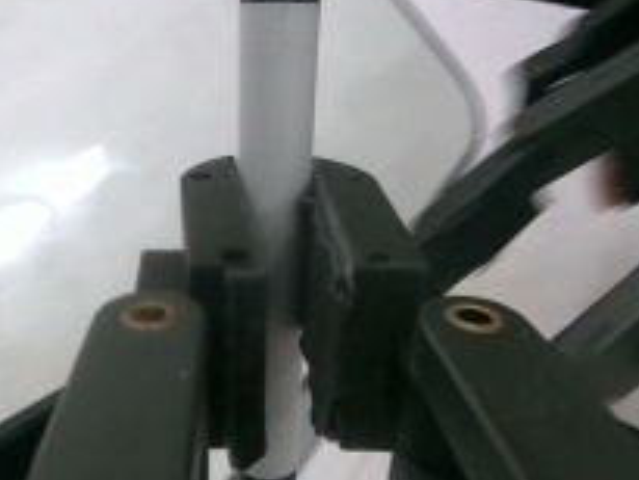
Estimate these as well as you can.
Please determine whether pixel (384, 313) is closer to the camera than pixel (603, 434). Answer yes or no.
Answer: no
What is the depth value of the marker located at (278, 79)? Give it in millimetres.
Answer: 100 millimetres
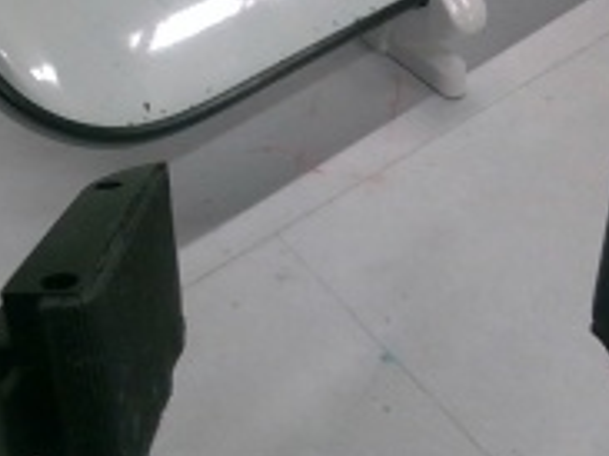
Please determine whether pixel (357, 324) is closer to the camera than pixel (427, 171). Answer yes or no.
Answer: yes
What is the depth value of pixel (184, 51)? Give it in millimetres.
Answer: 161 millimetres
